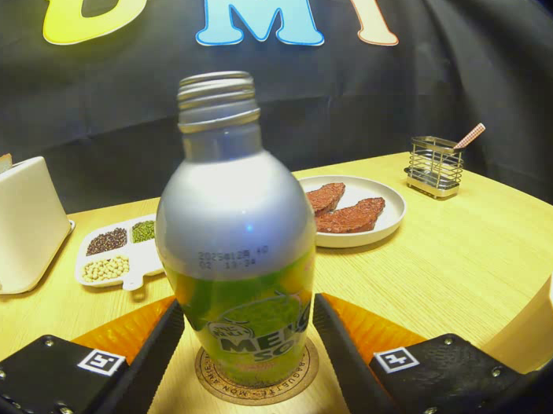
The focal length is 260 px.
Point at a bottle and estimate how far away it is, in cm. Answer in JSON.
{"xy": [233, 219], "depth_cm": 7.9}
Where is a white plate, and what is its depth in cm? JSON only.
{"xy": [363, 188], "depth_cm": 41.8}
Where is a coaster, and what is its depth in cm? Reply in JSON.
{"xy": [300, 376], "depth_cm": 13.0}
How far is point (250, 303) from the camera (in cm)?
8.5
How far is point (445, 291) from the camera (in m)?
0.188
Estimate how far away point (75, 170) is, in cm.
47.9
